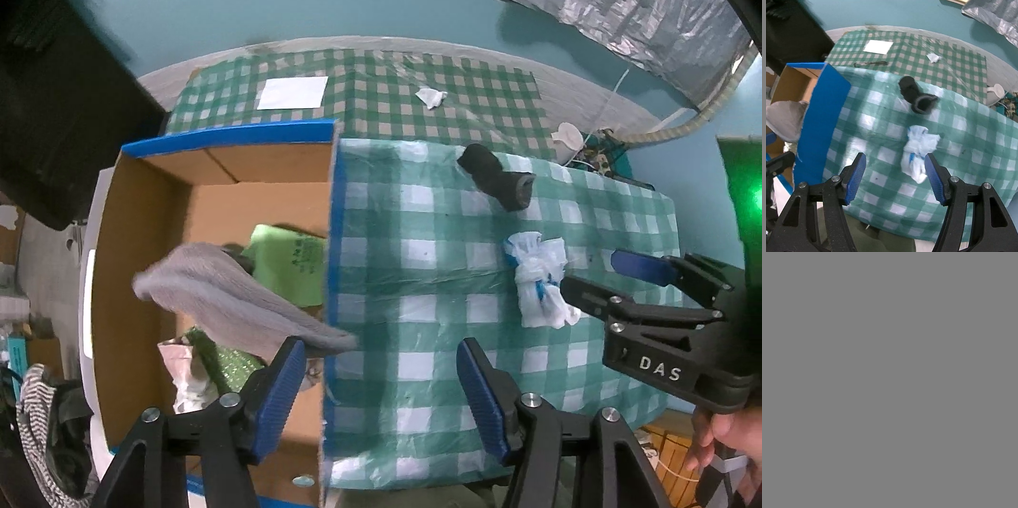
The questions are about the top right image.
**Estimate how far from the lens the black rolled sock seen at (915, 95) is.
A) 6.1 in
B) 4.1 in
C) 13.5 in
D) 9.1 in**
D

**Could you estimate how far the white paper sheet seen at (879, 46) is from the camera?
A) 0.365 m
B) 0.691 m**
B

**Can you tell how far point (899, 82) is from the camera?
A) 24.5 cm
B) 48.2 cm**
A

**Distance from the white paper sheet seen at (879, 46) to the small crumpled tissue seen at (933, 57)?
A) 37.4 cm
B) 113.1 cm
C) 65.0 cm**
A

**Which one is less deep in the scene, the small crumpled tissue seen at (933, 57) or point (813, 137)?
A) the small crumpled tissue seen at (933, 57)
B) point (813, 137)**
B

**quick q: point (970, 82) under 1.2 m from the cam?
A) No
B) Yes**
B

